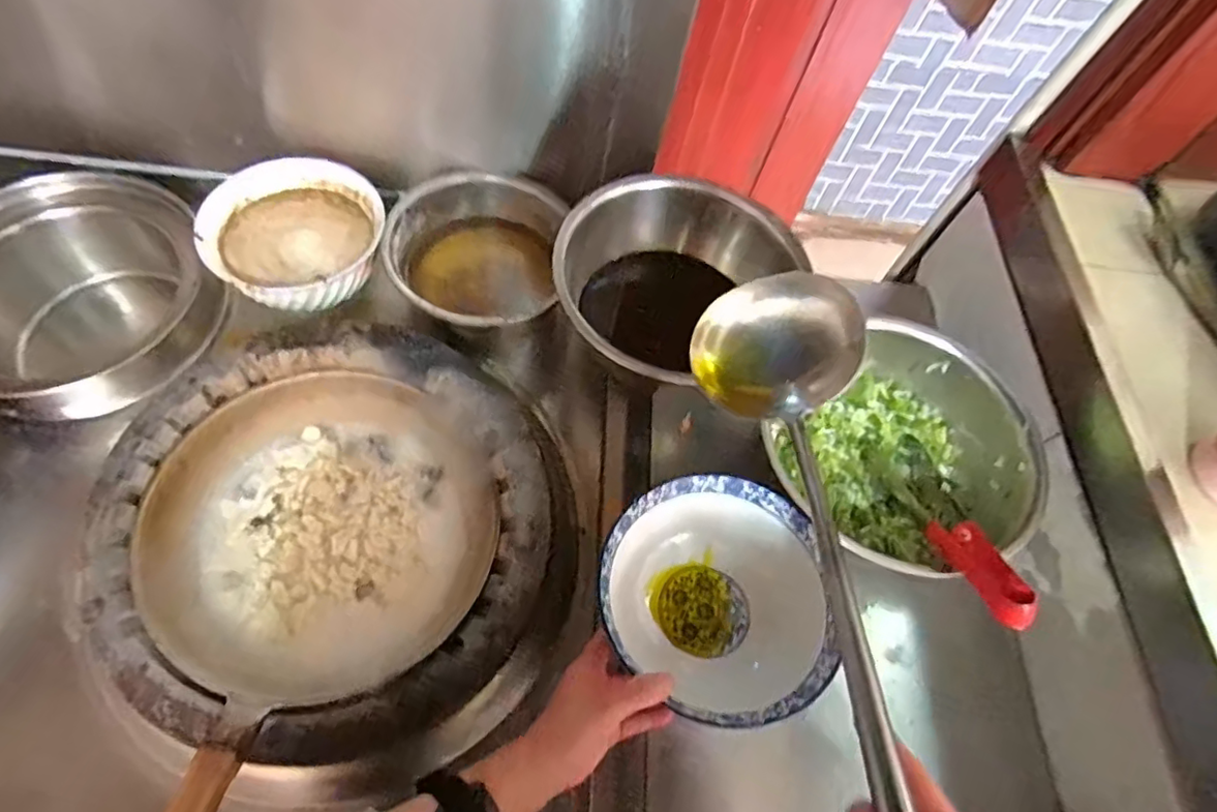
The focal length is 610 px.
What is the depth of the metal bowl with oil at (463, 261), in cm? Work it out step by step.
Endpoints: (380, 250), (552, 250)
Real size ≈ 20.4 cm
Size in the image = 552 - 380 = 172 px
Depth = focal length · real size / size in the image = 610 · 20.4 / 172 = 72.3 cm
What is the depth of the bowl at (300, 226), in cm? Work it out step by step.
Endpoints: (193, 227), (384, 227)
Real size ≈ 22.0 cm
Size in the image = 384 - 193 = 191 px
Depth = focal length · real size / size in the image = 610 · 22.0 / 191 = 70.3 cm
